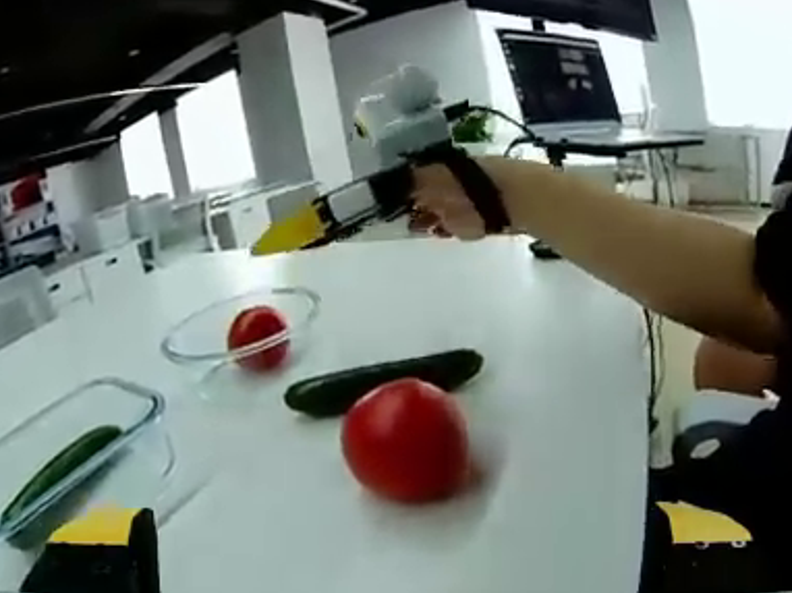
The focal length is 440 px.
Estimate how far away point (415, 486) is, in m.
0.230
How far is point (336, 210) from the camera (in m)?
0.321
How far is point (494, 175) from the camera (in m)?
0.343
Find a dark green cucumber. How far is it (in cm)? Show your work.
Pixel: (328, 394)
Edges: (287, 404), (482, 362)
Size in the image = √((482 - 287)² + (404 - 362)²) = 199 px
Actual size ≈ 16.5 cm
Depth = focal length · actual size / size in the image = 440 · 16.5 / 199 = 36.5 cm
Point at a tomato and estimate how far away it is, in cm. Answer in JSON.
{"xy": [401, 436], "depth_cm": 23.0}
